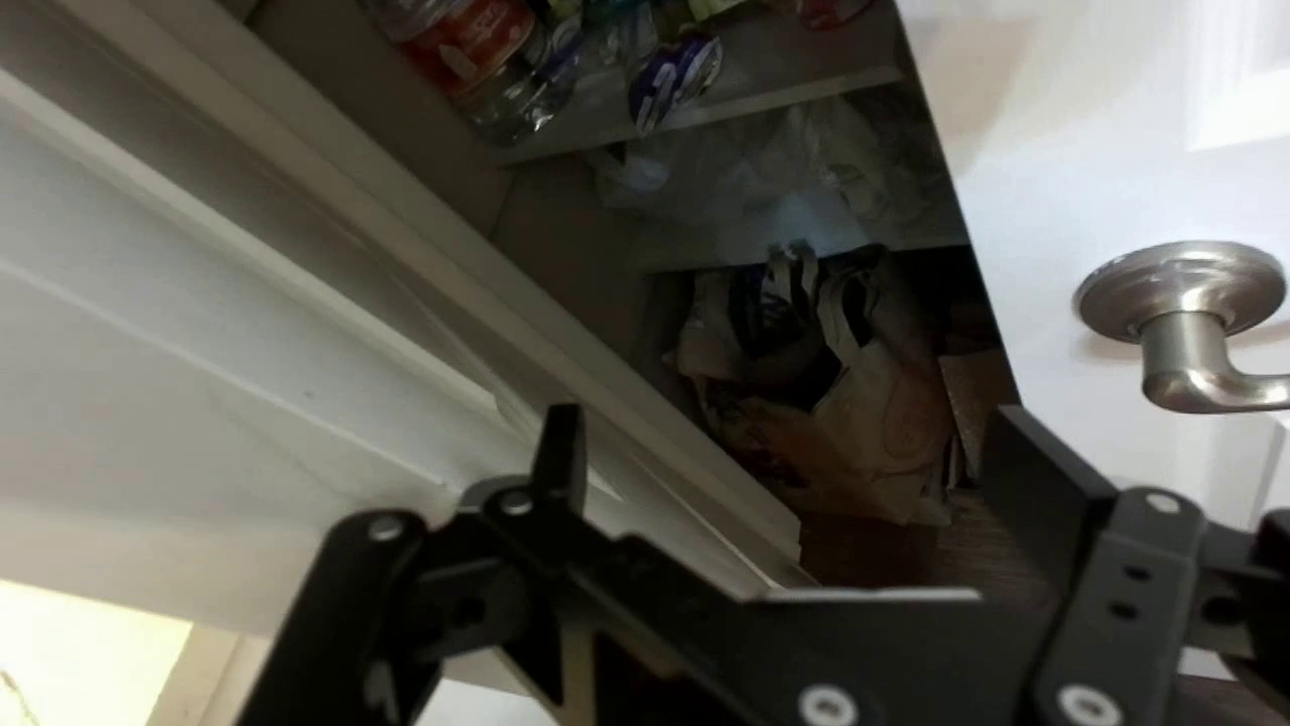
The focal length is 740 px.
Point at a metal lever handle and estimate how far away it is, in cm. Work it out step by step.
Pixel: (1189, 323)
Edges: (1181, 242), (1181, 412)
Span in pixels = 412 - 242 = 170 px
Actual span ≈ 6.2 cm
Depth = focal length * actual span / span in pixels = 740 * 6.2 / 170 = 27.0 cm
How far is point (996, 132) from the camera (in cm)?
23.8
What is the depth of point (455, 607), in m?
0.112
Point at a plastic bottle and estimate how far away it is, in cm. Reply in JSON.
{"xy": [474, 45], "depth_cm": 77.5}
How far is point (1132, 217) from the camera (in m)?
0.260
